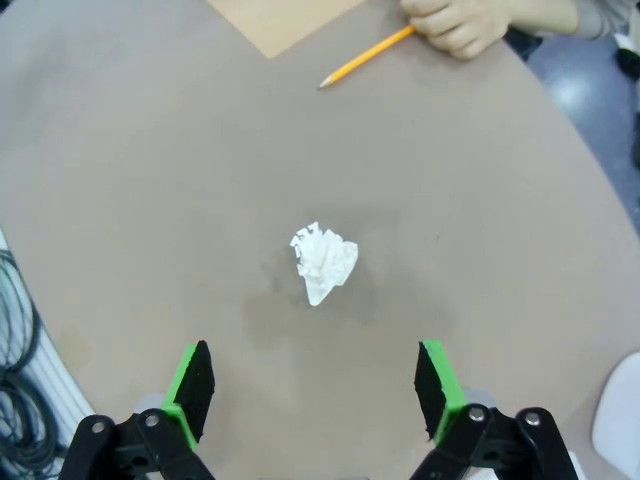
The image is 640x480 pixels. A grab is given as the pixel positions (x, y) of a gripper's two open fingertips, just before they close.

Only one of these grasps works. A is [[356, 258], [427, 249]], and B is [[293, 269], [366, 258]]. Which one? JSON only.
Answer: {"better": "B", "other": "finger_hits_object"}

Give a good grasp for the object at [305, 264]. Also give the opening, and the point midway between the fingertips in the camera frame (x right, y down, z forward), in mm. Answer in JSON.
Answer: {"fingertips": [[288, 272], [371, 254]], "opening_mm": 70, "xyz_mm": [8, 12, 299]}

